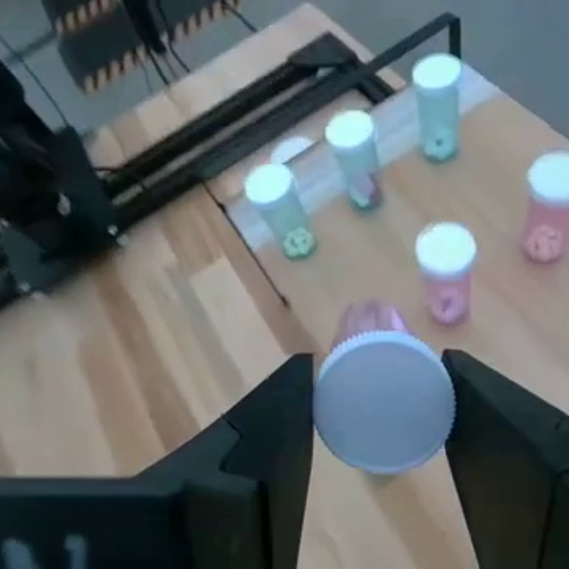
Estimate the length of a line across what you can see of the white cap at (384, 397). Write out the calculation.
Physical size ≈ 2.6 cm
Edge pixels: (384, 332), (384, 473)
Size in pixels = 473 - 332 = 141 px
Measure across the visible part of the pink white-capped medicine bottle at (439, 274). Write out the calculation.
Physical size ≈ 2.0 cm
Edge pixels: (422, 274), (470, 274)
Size in pixels = 470 - 422 = 48 px
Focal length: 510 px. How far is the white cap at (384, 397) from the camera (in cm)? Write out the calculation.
Depth = focal length × physical size / size in pixels = 510 × 2.6 / 141 = 9.4 cm
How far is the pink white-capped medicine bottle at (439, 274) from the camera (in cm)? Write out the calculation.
Depth = focal length × physical size / size in pixels = 510 × 2.0 / 48 = 21.2 cm
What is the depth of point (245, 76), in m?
0.623
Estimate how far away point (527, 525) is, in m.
0.066
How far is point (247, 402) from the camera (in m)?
0.081
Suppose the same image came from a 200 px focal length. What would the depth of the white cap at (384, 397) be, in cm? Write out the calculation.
Depth = focal length × physical size / size in pixels = 200 × 2.6 / 141 = 3.7 cm
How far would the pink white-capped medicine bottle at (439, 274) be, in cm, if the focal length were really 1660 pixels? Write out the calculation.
Depth = focal length × physical size / size in pixels = 1660 × 2.0 / 48 = 69.2 cm
